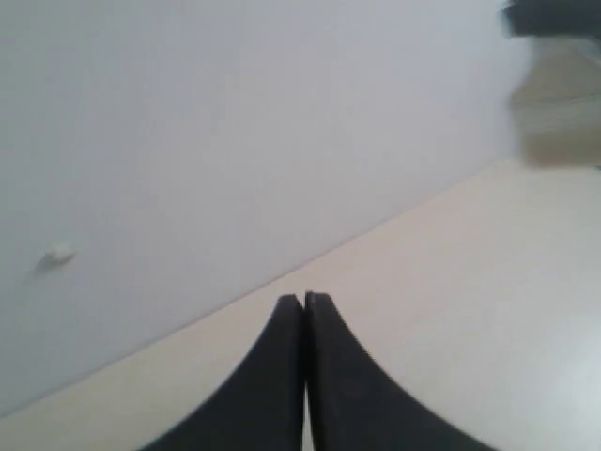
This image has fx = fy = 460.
Comparing the point at (x=79, y=101) with the point at (x=139, y=417), the nearer to the camera is the point at (x=79, y=101).
From where the picture was taken, the point at (x=82, y=334) is about 38 centimeters away.
The point at (x=565, y=337) is farther from the camera than the point at (x=185, y=410) by 8 centimeters.
Looking through the camera, the point at (x=454, y=365) is about 42 centimeters away.
From the lens, the point at (x=562, y=411) is about 38 centimeters away.
The 3D distance between the point at (x=139, y=417) and the point at (x=79, y=101) comes to 24 centimeters.
In the real scene, the point at (x=562, y=411) and the point at (x=82, y=334) are separated by 40 centimeters, point to point.
The distance separating the point at (x=565, y=337) and the point at (x=454, y=365) is roughly 13 centimeters.
